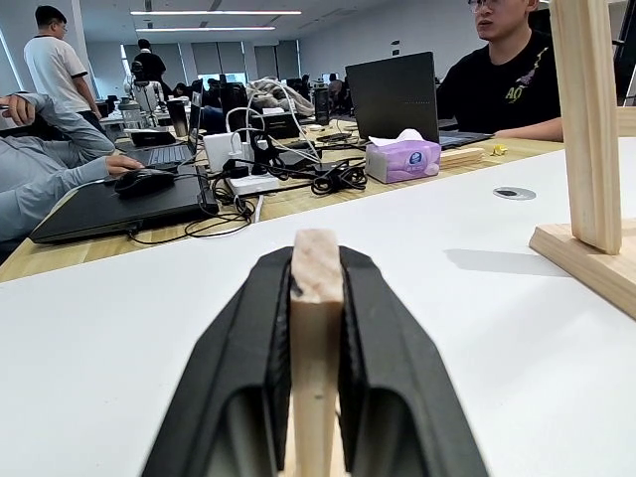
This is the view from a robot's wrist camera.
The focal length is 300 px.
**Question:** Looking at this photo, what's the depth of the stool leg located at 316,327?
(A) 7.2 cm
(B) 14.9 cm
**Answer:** A

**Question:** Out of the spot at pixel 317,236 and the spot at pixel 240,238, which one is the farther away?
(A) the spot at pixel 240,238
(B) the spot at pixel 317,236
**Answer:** A

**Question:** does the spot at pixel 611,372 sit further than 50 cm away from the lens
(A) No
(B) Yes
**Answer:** A

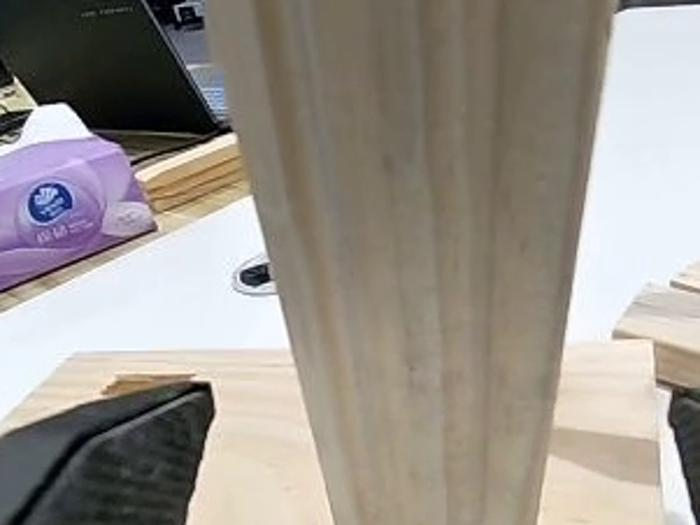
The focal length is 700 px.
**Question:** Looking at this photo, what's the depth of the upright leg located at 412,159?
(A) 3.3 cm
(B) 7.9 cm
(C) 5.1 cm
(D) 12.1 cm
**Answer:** B

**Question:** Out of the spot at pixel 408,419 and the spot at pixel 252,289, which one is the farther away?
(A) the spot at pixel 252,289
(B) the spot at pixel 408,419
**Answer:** A

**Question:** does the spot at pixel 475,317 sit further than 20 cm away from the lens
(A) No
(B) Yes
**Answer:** A

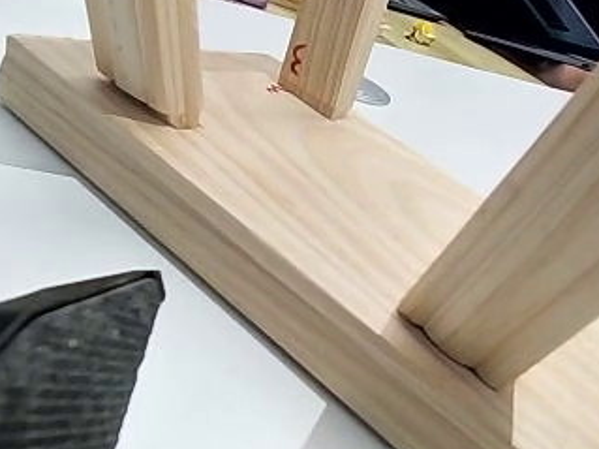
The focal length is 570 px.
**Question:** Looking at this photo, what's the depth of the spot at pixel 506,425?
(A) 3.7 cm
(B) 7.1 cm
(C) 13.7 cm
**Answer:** C

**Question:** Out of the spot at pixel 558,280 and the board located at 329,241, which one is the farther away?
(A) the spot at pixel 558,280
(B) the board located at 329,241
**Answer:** B

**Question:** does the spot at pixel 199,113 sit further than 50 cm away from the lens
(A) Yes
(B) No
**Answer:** B

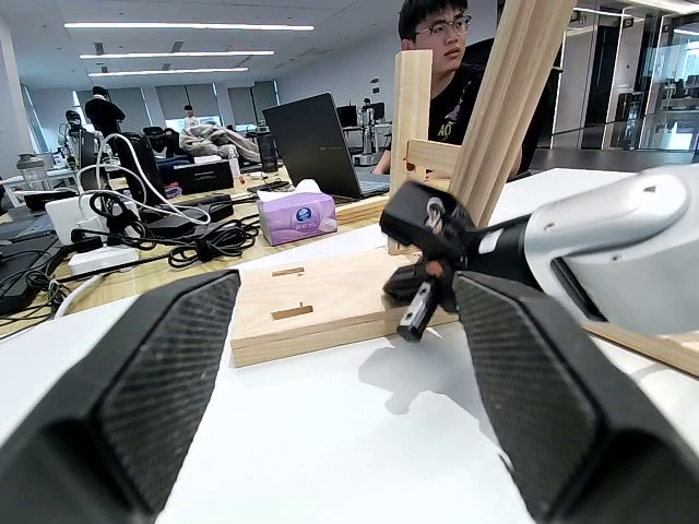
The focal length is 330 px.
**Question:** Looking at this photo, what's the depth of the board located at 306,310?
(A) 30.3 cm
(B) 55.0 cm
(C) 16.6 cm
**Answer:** A

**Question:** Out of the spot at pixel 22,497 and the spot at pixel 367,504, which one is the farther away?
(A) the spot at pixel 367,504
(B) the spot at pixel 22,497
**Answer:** A

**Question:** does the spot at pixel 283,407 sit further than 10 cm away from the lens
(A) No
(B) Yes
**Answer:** B

